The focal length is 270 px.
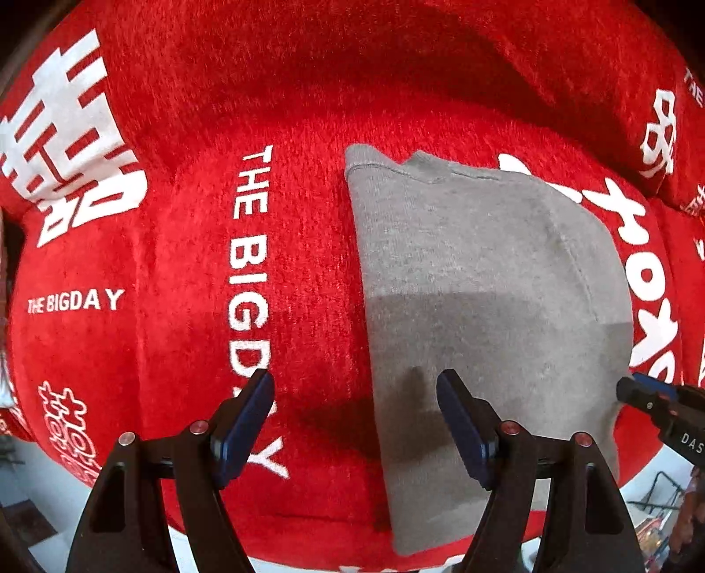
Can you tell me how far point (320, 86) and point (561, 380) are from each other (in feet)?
1.08

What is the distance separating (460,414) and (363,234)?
126 mm

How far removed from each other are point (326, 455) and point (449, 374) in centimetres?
13.0

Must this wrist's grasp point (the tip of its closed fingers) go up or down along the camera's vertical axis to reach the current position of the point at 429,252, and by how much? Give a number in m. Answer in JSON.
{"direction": "up", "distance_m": 0.065}

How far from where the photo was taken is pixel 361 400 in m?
0.19

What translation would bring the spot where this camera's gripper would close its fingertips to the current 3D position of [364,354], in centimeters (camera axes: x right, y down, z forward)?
(0.7, 0.5, 6.5)

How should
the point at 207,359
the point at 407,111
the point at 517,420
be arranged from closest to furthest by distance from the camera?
the point at 517,420
the point at 207,359
the point at 407,111

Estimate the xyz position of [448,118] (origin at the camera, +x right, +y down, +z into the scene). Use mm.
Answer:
(105, -204, 243)

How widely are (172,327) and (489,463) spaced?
0.863 feet

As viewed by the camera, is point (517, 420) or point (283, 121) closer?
point (517, 420)

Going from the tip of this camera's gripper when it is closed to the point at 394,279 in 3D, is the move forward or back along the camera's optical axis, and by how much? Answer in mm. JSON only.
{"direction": "forward", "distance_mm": 30}

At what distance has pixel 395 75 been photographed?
199 mm

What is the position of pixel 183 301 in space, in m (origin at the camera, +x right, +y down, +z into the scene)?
(-0.160, 0.001, 0.220)

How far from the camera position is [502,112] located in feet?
0.75

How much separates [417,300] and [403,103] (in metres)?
0.22

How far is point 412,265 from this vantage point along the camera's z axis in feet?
0.53

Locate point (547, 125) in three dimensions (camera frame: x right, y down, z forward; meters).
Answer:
(0.247, -0.224, 0.227)

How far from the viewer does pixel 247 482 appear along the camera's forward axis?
0.597 ft

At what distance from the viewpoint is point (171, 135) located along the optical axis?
0.23 m

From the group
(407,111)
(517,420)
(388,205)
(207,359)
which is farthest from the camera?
(407,111)

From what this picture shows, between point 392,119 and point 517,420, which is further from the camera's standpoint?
point 392,119

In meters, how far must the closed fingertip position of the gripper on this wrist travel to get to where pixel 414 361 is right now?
0.04

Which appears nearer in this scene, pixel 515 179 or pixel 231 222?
pixel 515 179

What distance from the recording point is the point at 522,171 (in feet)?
0.76

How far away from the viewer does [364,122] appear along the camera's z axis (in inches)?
9.78

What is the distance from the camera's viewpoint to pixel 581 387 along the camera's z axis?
0.449ft

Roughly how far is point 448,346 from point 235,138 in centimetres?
30.9
